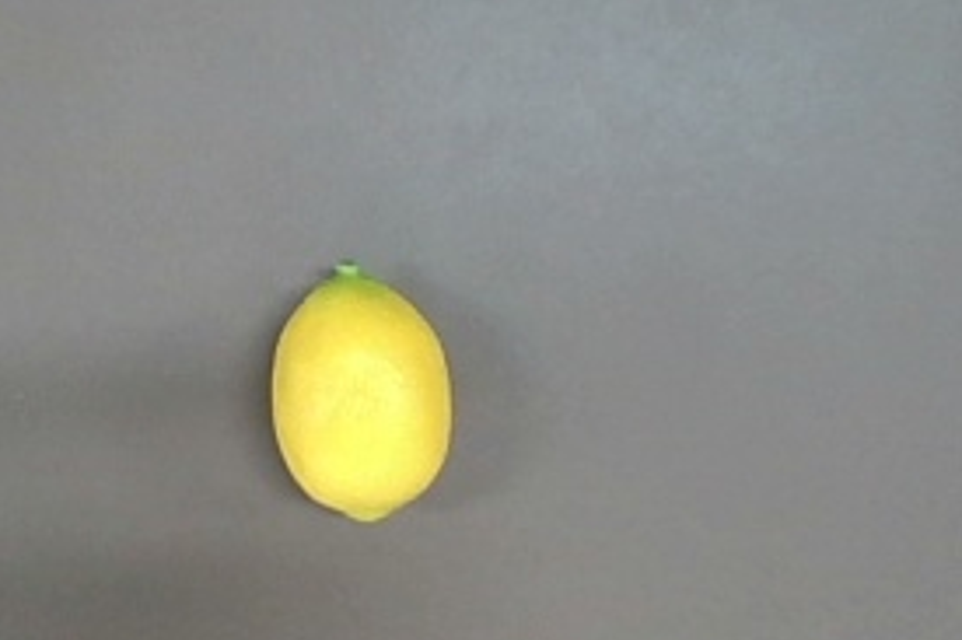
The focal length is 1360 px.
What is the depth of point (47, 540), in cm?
55.4
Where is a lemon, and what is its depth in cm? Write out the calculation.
Pixel: (365, 386)
Opposite edges: (274, 391), (449, 391)
Apparent size = 449 - 274 = 175 px
True size ≈ 6.4 cm
Depth = focal length × true size / apparent size = 1360 × 6.4 / 175 = 49.7 cm
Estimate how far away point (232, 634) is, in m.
0.560
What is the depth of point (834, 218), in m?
0.530
